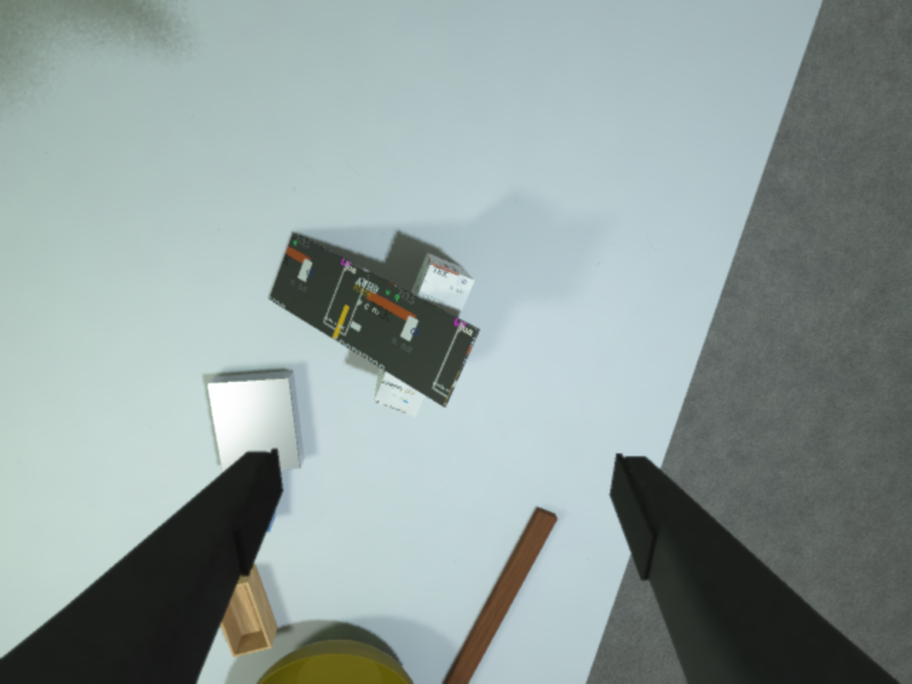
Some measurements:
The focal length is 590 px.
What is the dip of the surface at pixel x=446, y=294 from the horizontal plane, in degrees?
0 degrees

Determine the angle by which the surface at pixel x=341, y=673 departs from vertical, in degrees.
90 degrees

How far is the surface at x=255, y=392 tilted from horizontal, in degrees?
0 degrees

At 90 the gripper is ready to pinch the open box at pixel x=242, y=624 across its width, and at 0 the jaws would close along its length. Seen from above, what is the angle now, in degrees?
77 degrees

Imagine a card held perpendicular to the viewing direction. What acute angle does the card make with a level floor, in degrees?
15 degrees

